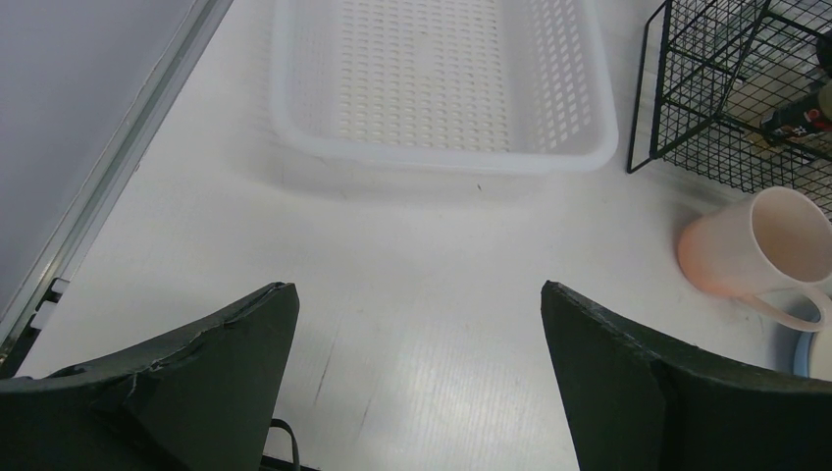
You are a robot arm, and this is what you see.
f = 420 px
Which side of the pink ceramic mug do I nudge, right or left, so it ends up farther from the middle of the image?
Left
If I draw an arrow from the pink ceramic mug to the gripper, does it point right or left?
Left
